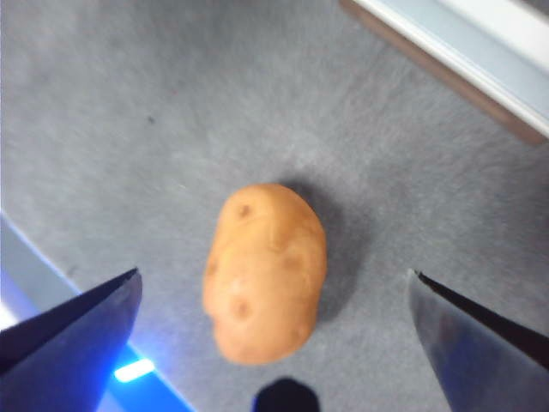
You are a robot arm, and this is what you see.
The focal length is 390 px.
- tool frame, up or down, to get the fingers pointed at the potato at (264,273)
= down
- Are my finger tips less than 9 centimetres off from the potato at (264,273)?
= yes
